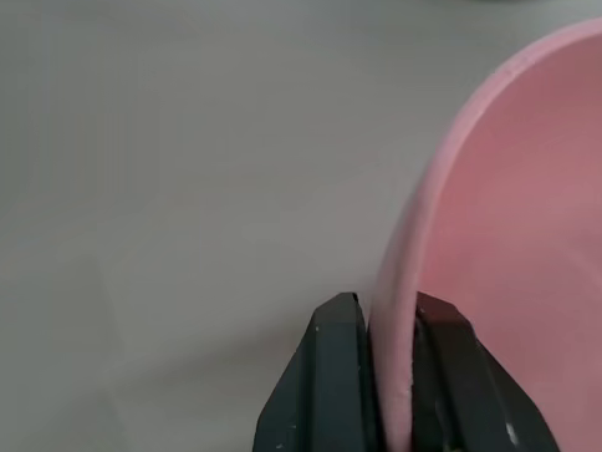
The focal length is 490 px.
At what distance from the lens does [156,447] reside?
114mm

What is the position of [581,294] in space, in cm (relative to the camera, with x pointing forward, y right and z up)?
(13.0, 7.8, -1.9)

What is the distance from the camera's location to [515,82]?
0.239 feet

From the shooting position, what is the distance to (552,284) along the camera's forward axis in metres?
0.128

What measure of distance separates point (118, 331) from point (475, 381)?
101 millimetres

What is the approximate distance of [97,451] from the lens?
0.373 ft

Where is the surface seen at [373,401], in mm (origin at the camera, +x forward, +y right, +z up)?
(64, 10, -24)

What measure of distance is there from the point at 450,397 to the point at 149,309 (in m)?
0.098

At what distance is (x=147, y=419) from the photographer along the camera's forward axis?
0.118 m

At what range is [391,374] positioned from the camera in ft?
0.211

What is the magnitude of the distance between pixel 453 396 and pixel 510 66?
0.048 metres

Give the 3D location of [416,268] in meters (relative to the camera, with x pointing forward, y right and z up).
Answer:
(0.068, 0.016, -0.006)

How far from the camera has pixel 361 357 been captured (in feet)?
0.214

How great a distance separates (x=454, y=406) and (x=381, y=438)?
1.1 centimetres

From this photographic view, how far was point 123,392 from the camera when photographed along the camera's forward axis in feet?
0.401

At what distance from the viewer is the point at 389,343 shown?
0.218 feet
